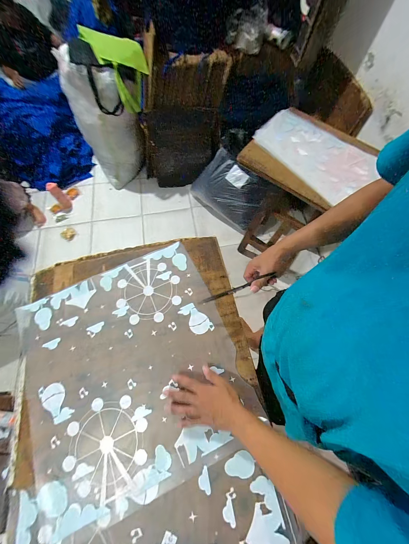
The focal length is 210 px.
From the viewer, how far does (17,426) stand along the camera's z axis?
1.788 feet

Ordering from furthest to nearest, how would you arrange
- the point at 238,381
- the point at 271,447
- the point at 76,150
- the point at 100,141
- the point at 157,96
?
the point at 76,150 → the point at 100,141 → the point at 157,96 → the point at 238,381 → the point at 271,447

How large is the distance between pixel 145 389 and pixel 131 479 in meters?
0.178

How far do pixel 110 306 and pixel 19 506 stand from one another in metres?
0.461

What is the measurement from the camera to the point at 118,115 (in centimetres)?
133.9

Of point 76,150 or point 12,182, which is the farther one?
point 76,150

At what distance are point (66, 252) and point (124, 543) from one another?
1707 millimetres

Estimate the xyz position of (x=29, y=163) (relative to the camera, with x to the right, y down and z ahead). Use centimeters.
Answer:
(-139.5, -86.6, 168.7)

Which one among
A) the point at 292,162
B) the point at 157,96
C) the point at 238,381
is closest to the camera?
the point at 238,381

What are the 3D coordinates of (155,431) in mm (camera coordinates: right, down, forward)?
(-120, 389, 518)

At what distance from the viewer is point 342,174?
34.23 inches

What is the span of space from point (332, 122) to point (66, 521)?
5.826ft

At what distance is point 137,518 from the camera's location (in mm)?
453

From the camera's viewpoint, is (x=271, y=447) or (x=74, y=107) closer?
(x=271, y=447)

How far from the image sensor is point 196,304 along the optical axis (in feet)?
2.091

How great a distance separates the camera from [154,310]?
2.069ft

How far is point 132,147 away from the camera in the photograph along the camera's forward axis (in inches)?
63.72

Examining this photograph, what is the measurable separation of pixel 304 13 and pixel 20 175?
7.079ft

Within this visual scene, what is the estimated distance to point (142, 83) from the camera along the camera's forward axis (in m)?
1.298

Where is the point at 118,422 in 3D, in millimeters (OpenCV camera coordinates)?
(-212, 373, 525)

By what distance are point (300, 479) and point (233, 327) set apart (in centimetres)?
35.1

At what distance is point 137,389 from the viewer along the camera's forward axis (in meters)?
0.550
